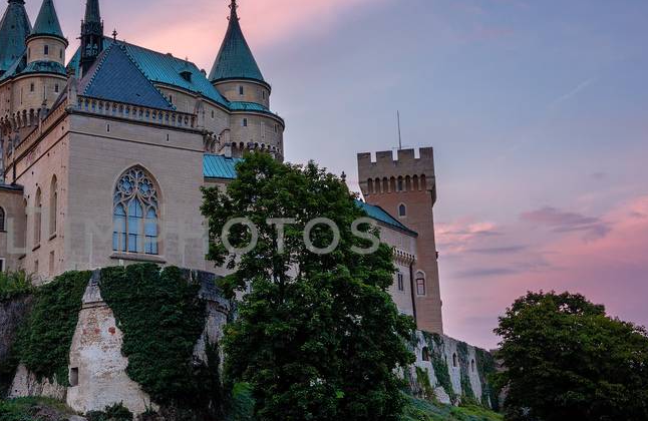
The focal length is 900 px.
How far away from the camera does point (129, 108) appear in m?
36.2

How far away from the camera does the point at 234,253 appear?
29941 mm

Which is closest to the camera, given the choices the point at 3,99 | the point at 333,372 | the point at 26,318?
the point at 333,372

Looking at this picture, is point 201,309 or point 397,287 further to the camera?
point 397,287

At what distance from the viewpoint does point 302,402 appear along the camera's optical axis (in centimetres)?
2692

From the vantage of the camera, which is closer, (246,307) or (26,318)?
(246,307)

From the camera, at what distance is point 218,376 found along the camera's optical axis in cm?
3145

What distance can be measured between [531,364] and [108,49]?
71.2ft

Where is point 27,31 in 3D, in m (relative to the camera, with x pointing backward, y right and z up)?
(-55.63, -19.03, 11.63)

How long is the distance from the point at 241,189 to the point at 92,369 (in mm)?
8210

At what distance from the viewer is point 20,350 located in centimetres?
3256

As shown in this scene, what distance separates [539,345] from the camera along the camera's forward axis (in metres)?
37.7

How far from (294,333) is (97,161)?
479 inches

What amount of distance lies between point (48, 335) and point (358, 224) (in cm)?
1194

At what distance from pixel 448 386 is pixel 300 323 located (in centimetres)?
2881

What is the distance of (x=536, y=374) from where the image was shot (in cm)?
3695

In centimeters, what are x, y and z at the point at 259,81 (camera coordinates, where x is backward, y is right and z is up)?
(-6199, -457, 884)

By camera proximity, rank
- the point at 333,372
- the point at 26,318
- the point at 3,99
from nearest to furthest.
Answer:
the point at 333,372
the point at 26,318
the point at 3,99

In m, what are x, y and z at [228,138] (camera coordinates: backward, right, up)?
(-58.85, -6.36, 4.71)

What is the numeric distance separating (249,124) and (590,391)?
3100 centimetres

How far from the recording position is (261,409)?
27.8m

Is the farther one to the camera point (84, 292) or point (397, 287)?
point (397, 287)

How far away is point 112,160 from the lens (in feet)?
116
